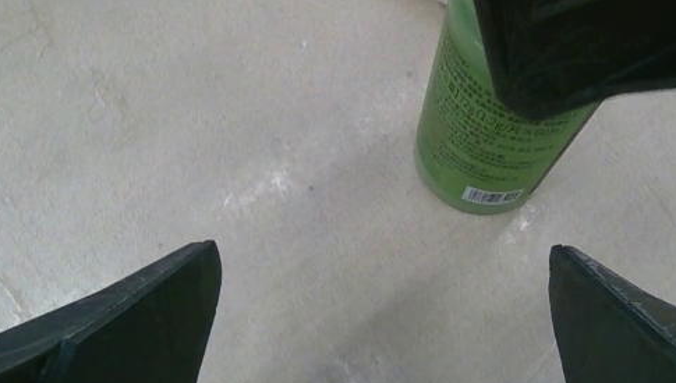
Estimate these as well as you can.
What's the camera's distance to the point at <298, 22>? around 0.247 metres
ok so the point at <462, 174> and the point at <158, 297>, which one is further away from the camera in this shot the point at <462, 174>
How far away from the viewer does the point at <243, 334> sit? around 0.200 metres
distance camera the point at <34, 259> around 0.210 metres
I want to know how far the point at <243, 334> is from the point at <158, 297>. around 0.087 metres
What distance separates the point at <89, 247> from the camera? around 0.212 metres
Let me know the depth of the point at <427, 169>. around 0.208 metres
